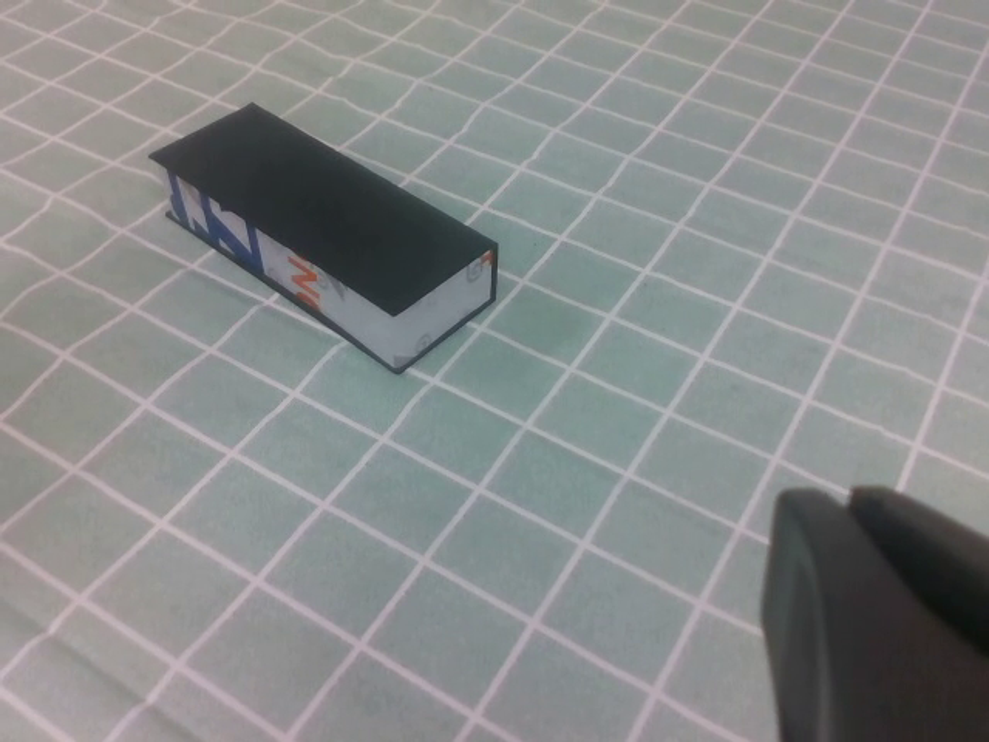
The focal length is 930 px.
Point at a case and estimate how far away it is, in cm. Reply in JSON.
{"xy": [325, 232], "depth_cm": 43.4}
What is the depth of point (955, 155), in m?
0.554
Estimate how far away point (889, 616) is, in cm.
8.8
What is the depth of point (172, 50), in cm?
60.3
